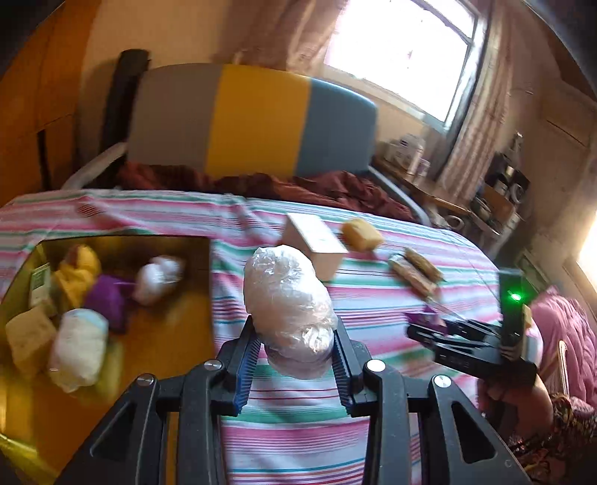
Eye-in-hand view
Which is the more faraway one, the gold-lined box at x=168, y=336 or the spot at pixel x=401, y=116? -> the spot at pixel x=401, y=116
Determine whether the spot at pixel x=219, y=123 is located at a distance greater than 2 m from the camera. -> nope
